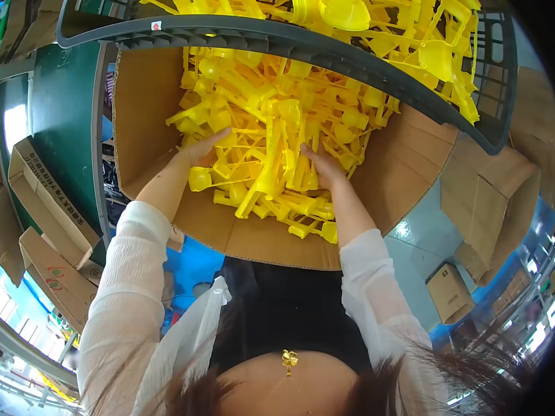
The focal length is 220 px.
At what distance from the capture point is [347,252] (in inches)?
13.77

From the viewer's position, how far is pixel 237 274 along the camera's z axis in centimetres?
46.2

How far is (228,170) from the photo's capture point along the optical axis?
431 millimetres

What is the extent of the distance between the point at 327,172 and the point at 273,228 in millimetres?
174

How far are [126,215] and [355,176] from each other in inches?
22.18

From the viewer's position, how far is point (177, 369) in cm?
12.4

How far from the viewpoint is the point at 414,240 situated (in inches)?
50.71

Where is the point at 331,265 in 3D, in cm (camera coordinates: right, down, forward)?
(11.6, 12.0, 43.4)

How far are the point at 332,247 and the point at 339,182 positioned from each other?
15.5 cm

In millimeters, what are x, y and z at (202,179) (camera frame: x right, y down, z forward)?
(-155, -60, 425)

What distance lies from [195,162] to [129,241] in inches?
9.21

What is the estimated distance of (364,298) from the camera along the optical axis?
246mm

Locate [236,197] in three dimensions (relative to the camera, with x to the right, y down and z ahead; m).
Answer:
(-0.095, -0.026, 0.493)

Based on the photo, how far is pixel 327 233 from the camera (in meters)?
0.504

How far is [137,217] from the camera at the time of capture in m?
0.252

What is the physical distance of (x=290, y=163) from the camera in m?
0.374
